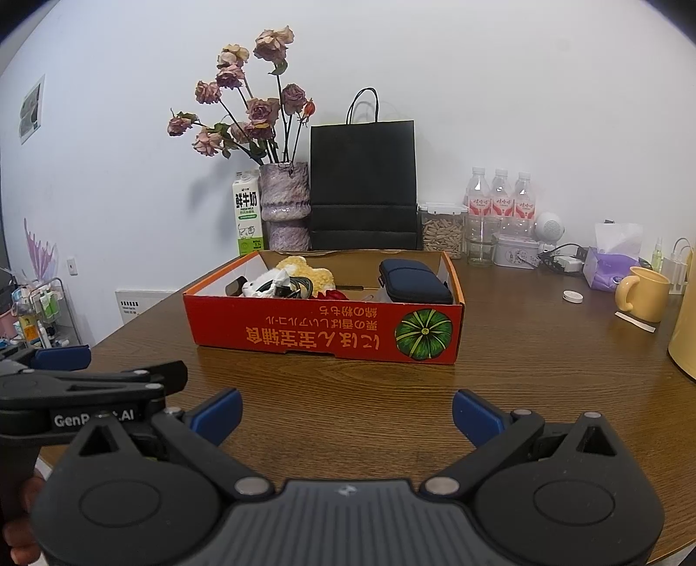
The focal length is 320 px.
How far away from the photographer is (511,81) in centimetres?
59.8

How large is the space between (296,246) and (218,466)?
0.787 m

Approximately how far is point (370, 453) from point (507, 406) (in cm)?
13.8

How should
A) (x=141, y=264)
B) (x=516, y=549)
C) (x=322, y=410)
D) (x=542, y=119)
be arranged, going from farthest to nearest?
(x=141, y=264)
(x=542, y=119)
(x=322, y=410)
(x=516, y=549)

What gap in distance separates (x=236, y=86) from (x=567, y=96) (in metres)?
0.836

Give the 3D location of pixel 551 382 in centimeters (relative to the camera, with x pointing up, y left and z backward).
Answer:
(-7.2, -21.5, -29.1)

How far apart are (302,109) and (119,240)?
0.965 metres

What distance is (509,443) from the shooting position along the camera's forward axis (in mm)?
69

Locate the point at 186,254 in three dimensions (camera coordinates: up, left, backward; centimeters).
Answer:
(20.9, 56.7, -101.8)

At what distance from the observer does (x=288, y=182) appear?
2.398ft

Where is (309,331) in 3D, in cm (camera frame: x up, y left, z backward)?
(-1.7, 4.2, -34.7)

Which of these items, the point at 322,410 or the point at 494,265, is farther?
the point at 494,265

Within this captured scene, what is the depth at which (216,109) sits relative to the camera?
0.788m

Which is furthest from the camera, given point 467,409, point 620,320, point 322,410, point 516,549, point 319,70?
point 319,70

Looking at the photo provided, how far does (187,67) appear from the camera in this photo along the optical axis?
28.95 inches

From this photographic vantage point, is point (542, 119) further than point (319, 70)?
No

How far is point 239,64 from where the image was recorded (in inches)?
21.59

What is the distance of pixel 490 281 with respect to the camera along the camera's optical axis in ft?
1.938

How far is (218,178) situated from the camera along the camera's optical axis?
0.883m

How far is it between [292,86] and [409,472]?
0.737m

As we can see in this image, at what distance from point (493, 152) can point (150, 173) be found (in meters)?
1.107

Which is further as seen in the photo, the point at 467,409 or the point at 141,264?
the point at 141,264

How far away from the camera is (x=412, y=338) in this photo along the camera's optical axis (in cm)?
33.0
